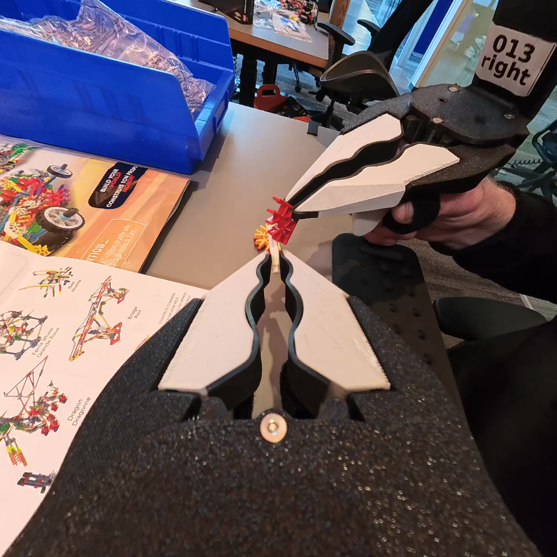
How far does the camera sit from the point at (79, 55)?
[a] 11.0 centimetres [b] 18.7 centimetres
Answer: [b]
Report the depth value at the point at (205, 63).
[a] 34.0 centimetres [b] 129.8 centimetres [c] 253.7 centimetres [d] 66.4 centimetres
Answer: [a]
Is the point at (119, 216) or is the point at (8, 361) the farther one from the camera?
[a] the point at (8, 361) [b] the point at (119, 216)
Answer: [b]
Is the point at (322, 84) less than 50 centimetres out from the lens?
[a] Yes [b] No
Answer: [a]
How far does the camera sit from the point at (164, 352)?
[a] 4.6 centimetres [b] 7.3 centimetres
Answer: [b]
What is the depth value of the point at (223, 331)?
[a] 8.0 centimetres [b] 3.9 centimetres
Answer: [a]
What's the straight distance from the point at (205, 63) over to the point at (119, 216)?
[a] 28.8 centimetres [b] 62.9 centimetres [c] 13.2 centimetres
Answer: [a]
